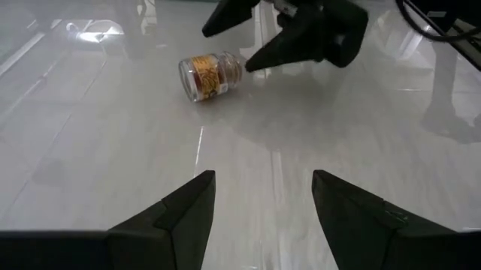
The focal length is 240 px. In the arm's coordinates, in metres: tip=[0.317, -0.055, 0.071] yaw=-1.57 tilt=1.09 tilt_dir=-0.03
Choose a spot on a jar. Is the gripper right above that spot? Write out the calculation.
Jar: pixel (210, 76)
Going straight down, the gripper lands at: (249, 241)
Offset right in the image ≈ -0.039 m
Offset up in the image ≈ 0.137 m
Image right, in the arm's axes = (cos(yaw), sin(yaw)) = (cos(-1.57), sin(-1.57)) = (0.001, -1.000)
Image up, in the arm's axes = (-sin(yaw), cos(yaw)) = (1.000, 0.001)
Move = offset right * image right + offset up * image up = -0.039 * (0.001, -1.000) + 0.137 * (1.000, 0.001) = (0.137, 0.039) m
Goal = tip + move = (0.317, -0.055) + (0.137, 0.039) = (0.454, -0.016) m
Length of the move = sqrt(0.137^2 + 0.039^2) = 0.142 m
Lined up (within 0.02 m)? 0.142 >= 0.02, so no
